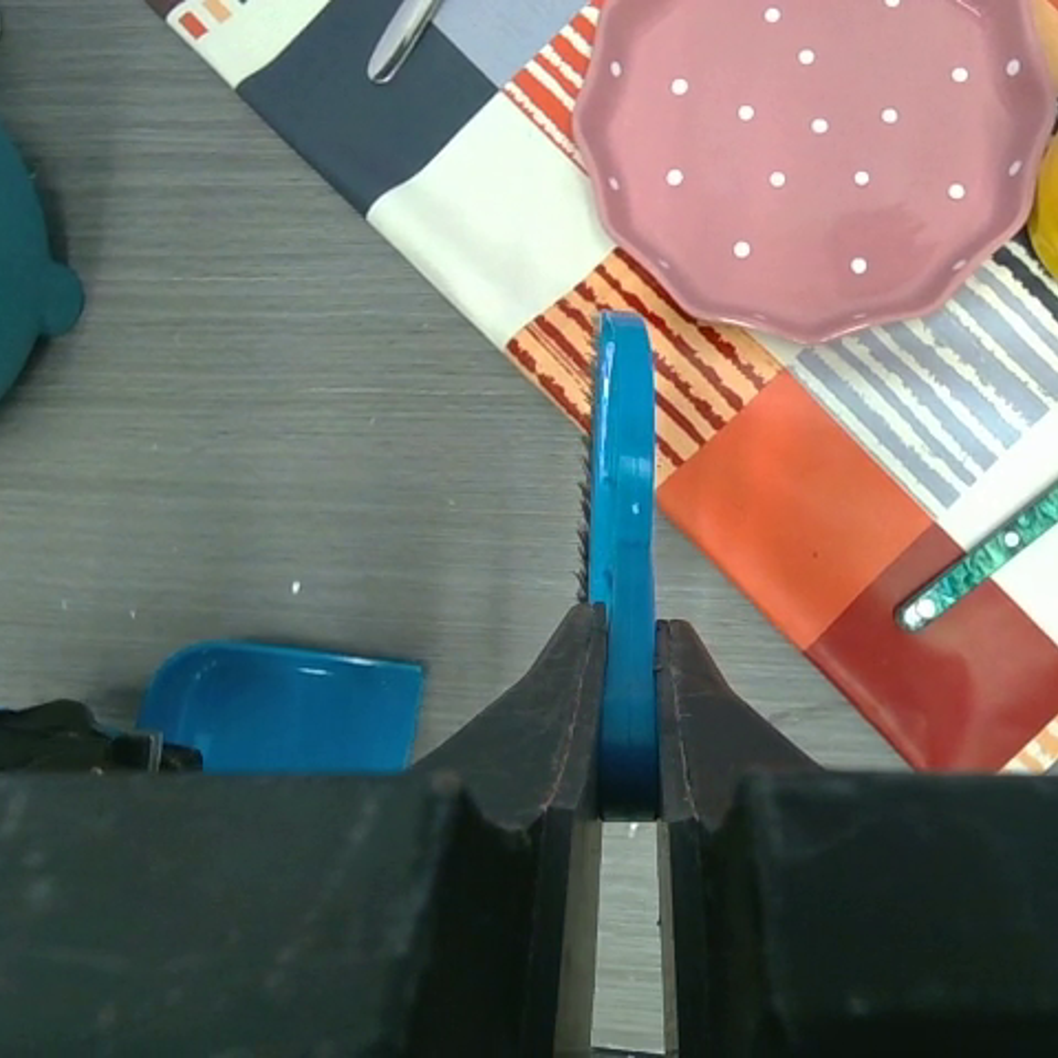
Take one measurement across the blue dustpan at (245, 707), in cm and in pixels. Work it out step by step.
Physical span ≈ 12.0 cm
Endpoints: (144, 707), (417, 707)
Span in pixels = 417 - 144 = 273 px
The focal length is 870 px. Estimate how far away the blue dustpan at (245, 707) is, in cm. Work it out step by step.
Depth = focal length · physical span / span in pixels = 870 · 12.0 / 273 = 38.2 cm
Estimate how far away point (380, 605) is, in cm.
38.7
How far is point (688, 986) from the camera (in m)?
0.066
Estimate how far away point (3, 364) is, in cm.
37.5
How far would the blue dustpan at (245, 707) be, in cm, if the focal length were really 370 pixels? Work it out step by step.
Depth = focal length · physical span / span in pixels = 370 · 12.0 / 273 = 16.3 cm
